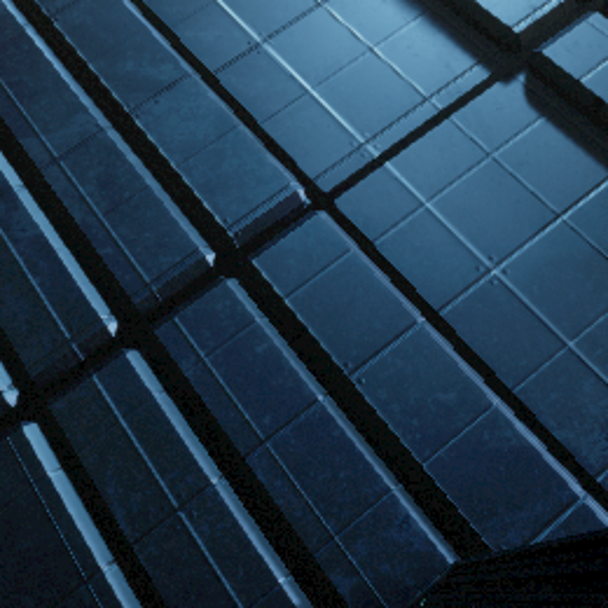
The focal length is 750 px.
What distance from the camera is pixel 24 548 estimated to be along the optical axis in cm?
526

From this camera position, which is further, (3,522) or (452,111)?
(452,111)

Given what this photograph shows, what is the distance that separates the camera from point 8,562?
522 centimetres

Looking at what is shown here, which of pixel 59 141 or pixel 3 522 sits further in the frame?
pixel 59 141

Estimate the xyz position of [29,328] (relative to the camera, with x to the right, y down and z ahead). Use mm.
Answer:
(-2187, 177, 5763)

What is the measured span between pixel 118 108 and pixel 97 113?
199 mm

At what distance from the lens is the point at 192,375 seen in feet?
18.6

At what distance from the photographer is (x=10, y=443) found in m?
5.48

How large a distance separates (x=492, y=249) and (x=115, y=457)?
10.9ft

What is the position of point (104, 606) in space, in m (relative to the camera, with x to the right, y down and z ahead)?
(-1.35, 1.95, 5.15)

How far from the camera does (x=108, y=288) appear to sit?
20.0ft

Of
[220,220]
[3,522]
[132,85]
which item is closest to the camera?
[3,522]

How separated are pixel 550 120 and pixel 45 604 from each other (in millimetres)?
5464

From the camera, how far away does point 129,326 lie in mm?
5999

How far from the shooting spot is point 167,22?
7.03 m

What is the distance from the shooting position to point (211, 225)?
612 cm

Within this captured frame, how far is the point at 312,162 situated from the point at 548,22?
2.53 meters

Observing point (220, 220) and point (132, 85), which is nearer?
point (220, 220)

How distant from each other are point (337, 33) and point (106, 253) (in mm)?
3086

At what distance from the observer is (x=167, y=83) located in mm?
6535

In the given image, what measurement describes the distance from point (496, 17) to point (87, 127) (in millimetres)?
3840

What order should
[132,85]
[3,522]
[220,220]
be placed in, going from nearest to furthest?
[3,522], [220,220], [132,85]

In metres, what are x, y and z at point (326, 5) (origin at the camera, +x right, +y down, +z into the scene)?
(0.20, -2.95, 7.08)
